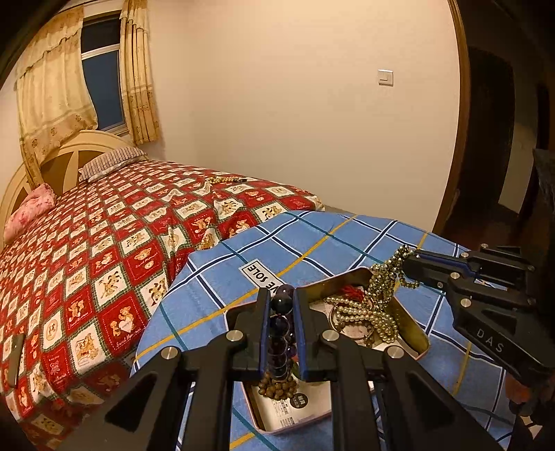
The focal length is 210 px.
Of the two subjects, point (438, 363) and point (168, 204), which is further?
point (168, 204)

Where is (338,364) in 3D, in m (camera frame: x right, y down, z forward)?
(0.021, 0.044, 0.064)

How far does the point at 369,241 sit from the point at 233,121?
1722 millimetres

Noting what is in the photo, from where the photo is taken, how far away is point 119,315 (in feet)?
0.889

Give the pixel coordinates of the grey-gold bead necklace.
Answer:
[382,295]

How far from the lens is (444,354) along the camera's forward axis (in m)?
0.184

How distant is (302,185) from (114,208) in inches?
49.59

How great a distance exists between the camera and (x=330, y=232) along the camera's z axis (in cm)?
39.9

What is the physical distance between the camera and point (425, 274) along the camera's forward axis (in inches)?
4.90

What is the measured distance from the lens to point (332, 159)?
51.25 inches

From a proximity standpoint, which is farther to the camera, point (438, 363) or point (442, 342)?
point (442, 342)

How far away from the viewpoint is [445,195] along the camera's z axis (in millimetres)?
948

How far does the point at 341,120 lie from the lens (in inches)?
44.14

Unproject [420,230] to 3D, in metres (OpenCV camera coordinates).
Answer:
(0.304, -0.018, 0.390)

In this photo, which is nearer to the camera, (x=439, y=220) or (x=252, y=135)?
(x=439, y=220)

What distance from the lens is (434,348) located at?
197 mm

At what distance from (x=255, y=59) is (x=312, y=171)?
1.012m

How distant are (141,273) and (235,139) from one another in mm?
1681

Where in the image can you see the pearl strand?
(350, 309)
